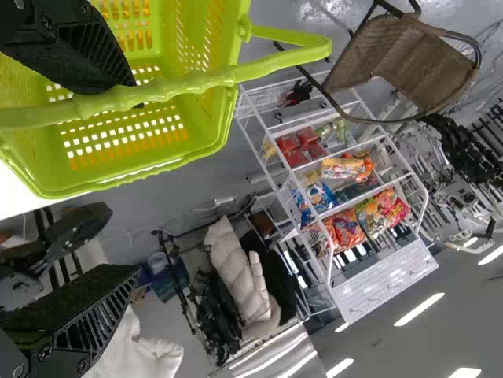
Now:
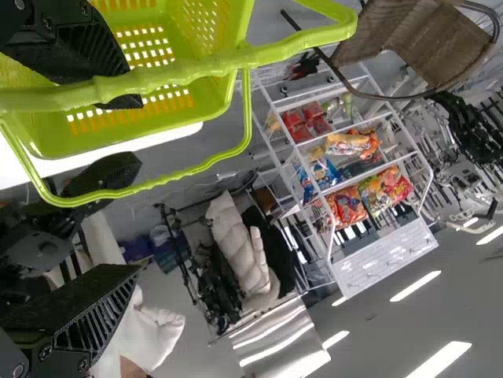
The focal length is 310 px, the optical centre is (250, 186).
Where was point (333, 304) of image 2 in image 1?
[336, 330]
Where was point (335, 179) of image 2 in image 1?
[331, 202]
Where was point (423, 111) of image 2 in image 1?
[416, 133]
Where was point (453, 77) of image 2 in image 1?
[441, 100]
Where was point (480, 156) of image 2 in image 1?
[475, 175]
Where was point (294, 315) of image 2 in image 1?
[296, 343]
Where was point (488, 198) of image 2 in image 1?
[485, 217]
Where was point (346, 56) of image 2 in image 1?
[338, 82]
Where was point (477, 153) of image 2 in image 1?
[472, 173]
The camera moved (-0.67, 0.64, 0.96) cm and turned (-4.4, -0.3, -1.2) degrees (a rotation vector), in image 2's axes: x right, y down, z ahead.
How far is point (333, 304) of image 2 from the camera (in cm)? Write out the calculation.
In image 1: (336, 330)
Lens distortion: small
Without the rotation = (336, 330) rotated by (4.4, 0.3, 1.2) degrees = (332, 304)
Shift in x = 332 − 333 = -1 px, too small to triangulate
Depth by eye ≈ 768.1 cm
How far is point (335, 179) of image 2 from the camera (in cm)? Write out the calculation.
In image 1: (331, 202)
Lens distortion: small
Without the rotation = (331, 202) rotated by (4.4, 0.3, 1.2) degrees = (333, 180)
Shift in x = 333 − 335 = -2 px, too small to triangulate
Depth by eye ≈ 175.3 cm
